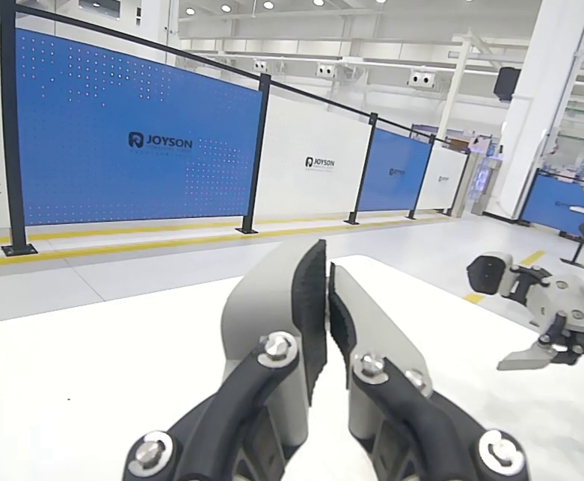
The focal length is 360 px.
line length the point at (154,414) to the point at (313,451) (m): 0.15
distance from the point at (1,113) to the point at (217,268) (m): 1.21
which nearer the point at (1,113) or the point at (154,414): point at (154,414)
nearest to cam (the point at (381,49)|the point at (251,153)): point at (251,153)
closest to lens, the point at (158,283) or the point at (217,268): point at (158,283)
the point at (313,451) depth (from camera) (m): 0.31
